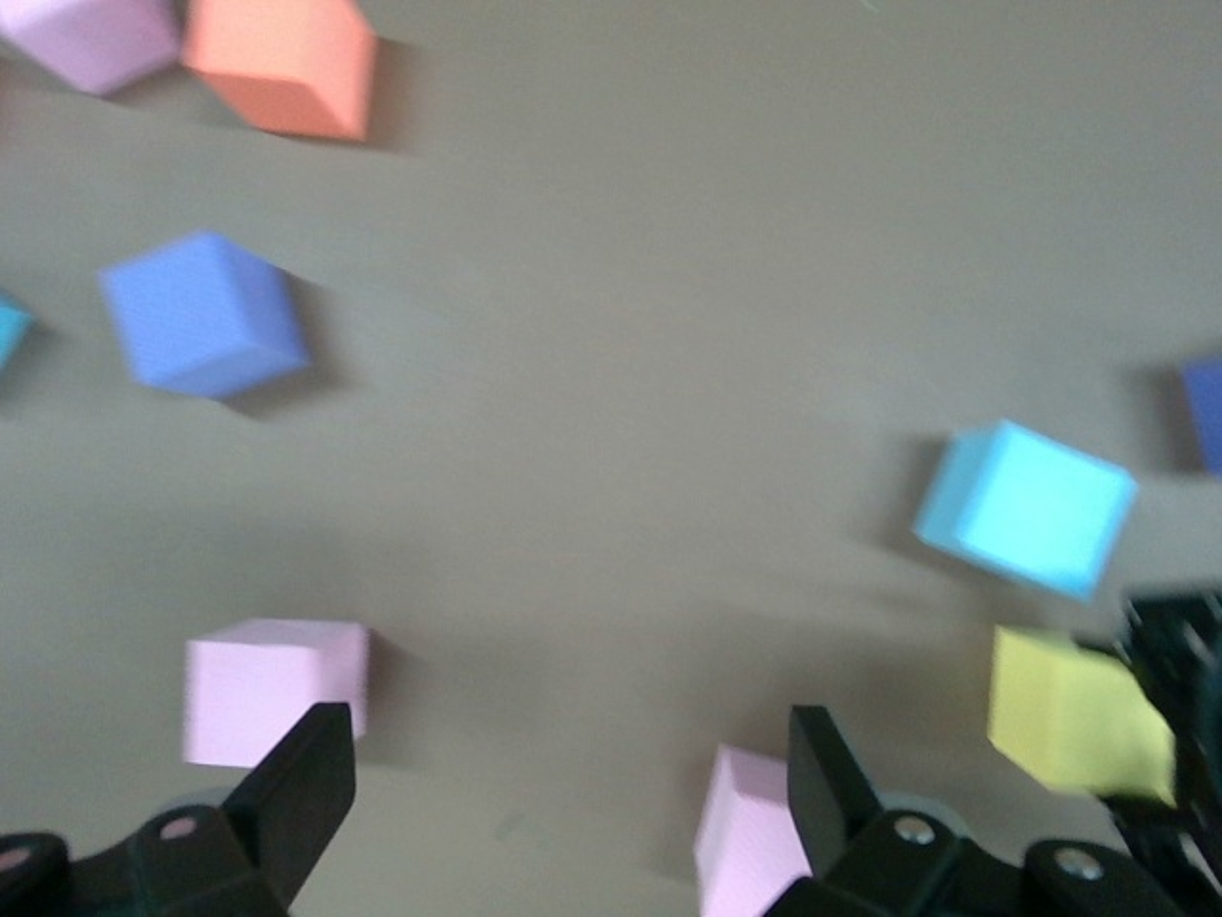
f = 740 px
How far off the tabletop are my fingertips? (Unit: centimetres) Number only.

23.6

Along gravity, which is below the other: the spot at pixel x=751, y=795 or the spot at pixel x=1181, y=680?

spot at pixel x=751, y=795

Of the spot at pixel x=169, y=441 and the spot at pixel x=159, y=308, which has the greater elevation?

spot at pixel x=159, y=308

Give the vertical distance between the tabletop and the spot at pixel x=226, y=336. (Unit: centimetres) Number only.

6.0

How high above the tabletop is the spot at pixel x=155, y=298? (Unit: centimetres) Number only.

6.0

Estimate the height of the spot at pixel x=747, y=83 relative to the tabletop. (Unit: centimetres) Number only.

0.0

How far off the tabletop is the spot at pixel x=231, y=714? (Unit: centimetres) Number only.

6.0

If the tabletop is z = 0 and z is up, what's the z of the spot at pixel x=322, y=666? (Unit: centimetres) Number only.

5.3

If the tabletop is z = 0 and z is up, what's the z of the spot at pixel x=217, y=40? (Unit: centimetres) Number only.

5.9

